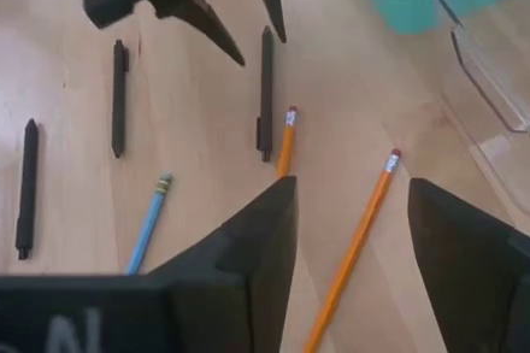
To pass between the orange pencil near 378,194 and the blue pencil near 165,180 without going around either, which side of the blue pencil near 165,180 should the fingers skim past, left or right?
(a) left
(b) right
b
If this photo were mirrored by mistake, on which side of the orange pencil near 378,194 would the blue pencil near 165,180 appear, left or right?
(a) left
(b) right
b
